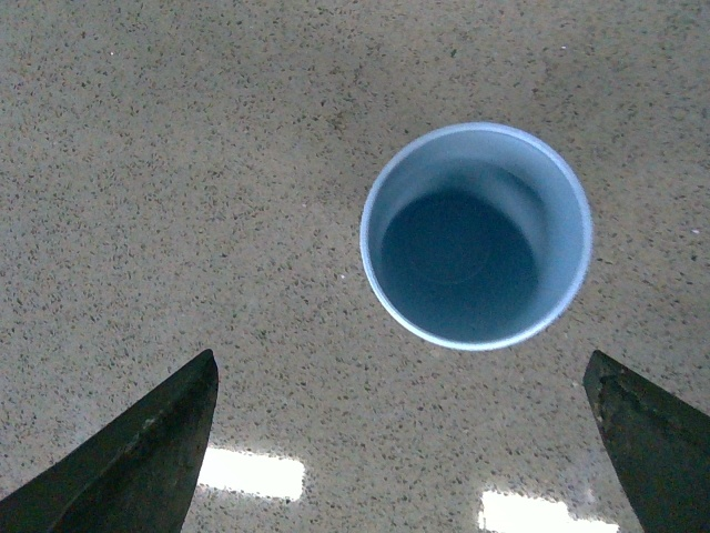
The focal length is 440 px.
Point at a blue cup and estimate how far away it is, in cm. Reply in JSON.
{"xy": [477, 224], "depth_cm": 25.1}
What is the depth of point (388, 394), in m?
0.26
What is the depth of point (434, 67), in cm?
25.5
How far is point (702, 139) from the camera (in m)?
0.24
